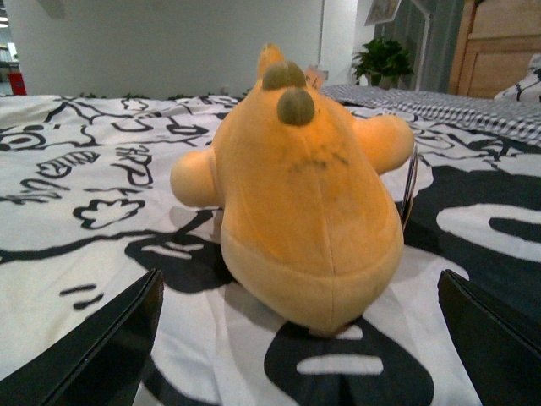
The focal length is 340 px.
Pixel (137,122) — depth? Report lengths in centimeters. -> 75.2
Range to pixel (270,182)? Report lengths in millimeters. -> 156
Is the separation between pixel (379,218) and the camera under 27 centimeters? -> Yes.
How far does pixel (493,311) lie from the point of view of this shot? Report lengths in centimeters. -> 8.0
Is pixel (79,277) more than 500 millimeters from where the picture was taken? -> No.
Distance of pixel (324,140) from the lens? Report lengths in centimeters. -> 14.8
